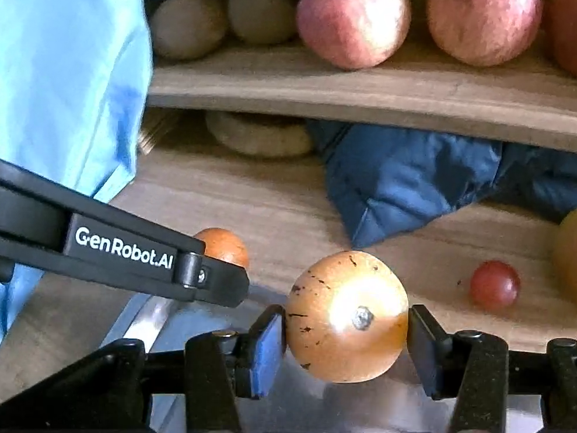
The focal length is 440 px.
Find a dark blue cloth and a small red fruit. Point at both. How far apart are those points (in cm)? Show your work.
Dark blue cloth: pixel (400, 182), depth ≈ 23.8 cm
Small red fruit: pixel (495, 284), depth ≈ 19.8 cm
Offset across the image ≈ 6.5 cm
Depth offset = 23.8 − 19.8 = 4.0 cm
Distance = √(offset across the image² + depth offset²) = √(6.5² + 4.0²) = 7.6 cm
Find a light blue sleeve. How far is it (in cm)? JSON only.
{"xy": [21, 13], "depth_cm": 20.8}
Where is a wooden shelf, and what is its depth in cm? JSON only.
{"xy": [458, 100], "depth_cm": 21.7}
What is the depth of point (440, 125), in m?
0.219
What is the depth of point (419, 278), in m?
0.228
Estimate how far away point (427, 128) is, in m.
0.223
